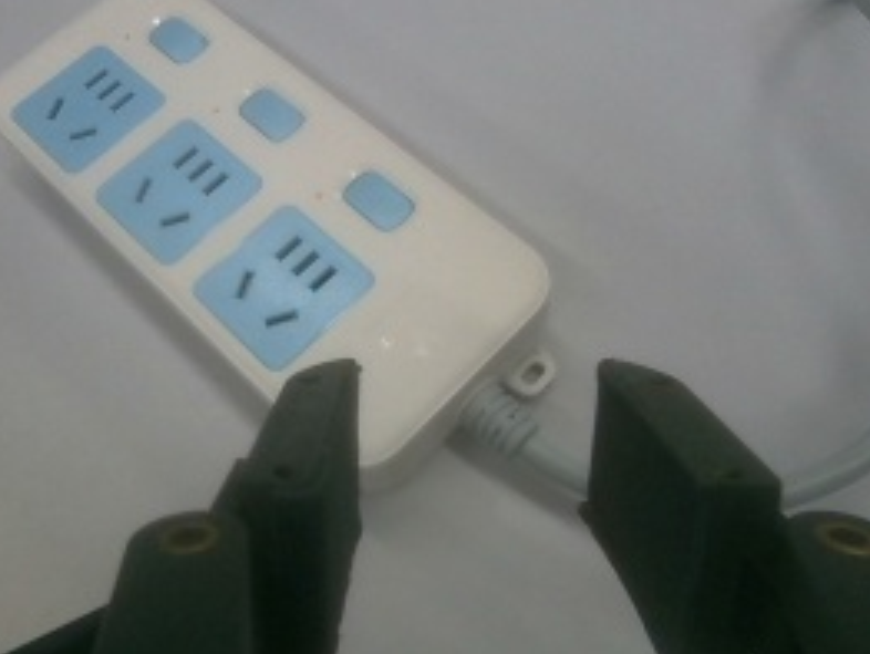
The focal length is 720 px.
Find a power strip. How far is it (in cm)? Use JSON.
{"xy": [260, 220], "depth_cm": 18.5}
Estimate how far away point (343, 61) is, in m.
0.238
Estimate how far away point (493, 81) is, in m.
0.231
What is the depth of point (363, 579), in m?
0.181
